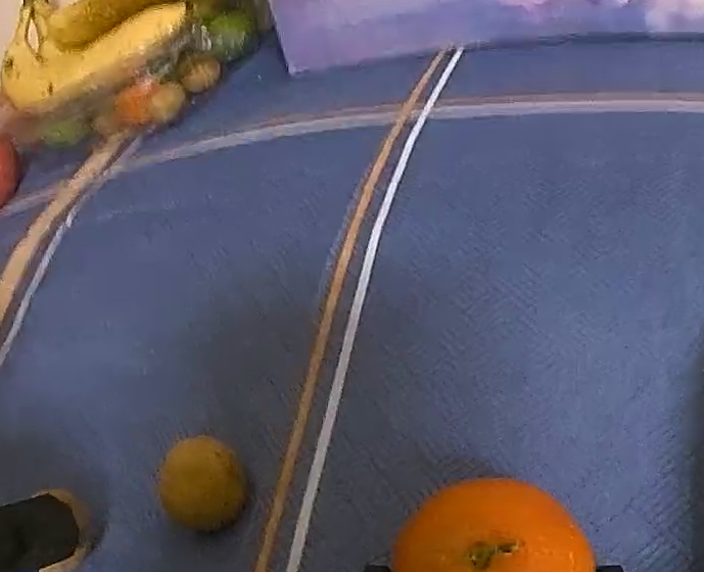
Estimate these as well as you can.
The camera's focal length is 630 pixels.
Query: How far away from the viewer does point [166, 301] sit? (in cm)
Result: 24.7
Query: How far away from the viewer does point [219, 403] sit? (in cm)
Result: 20.0
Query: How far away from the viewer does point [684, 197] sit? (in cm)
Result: 18.8
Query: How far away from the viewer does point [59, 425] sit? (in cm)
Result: 22.7
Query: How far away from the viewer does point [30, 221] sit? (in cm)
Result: 37.3
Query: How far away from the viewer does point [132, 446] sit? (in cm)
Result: 20.3
